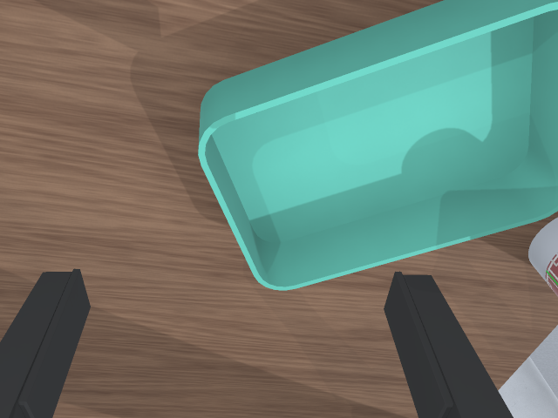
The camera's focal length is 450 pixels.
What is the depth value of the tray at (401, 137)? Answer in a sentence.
By my estimate, the tray at (401, 137) is 18.7 cm from the camera.
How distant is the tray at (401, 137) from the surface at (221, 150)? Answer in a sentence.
As the crow flies, the surface at (221, 150) to the tray at (401, 137) is 7.3 cm.
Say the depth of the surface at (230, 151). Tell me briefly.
The depth of the surface at (230, 151) is 18.1 cm.
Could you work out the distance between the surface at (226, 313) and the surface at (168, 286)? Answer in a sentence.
distance from the surface at (226, 313) to the surface at (168, 286) is roughly 3.6 cm
